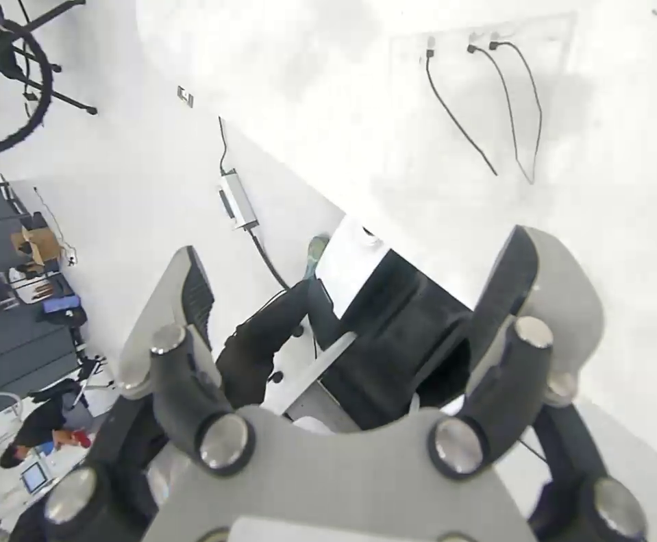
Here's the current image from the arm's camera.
distance from camera to pixel (23,261) = 358.3 cm
d(pixel (82,186), pixel (651,539)) = 383.7 cm
camera-to-pixel (82,186) distance = 268.1 cm
pixel (651,539) distance from viewpoint = 94.9 cm
pixel (470,216) z distance from camera = 21.7 cm
